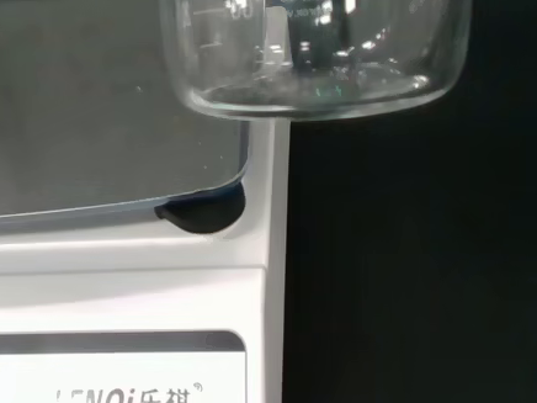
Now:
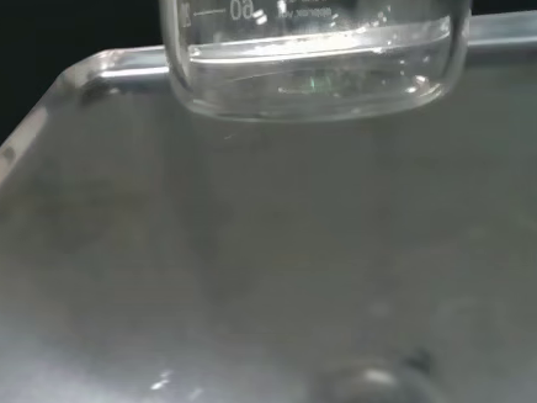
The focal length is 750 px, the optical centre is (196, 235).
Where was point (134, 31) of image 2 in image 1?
out of view
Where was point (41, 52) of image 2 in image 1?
out of view
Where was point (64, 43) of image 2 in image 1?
out of view
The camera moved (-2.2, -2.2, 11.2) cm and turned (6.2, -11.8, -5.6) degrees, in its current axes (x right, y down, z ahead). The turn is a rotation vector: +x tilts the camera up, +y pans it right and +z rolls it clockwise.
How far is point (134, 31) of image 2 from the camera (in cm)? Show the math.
Match in image 1: out of view, so can't triangulate
Estimated depth ≈ 47.9 cm
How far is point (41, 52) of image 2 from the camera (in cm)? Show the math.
Match in image 1: out of view, so can't triangulate
Estimated depth ≈ 48.7 cm
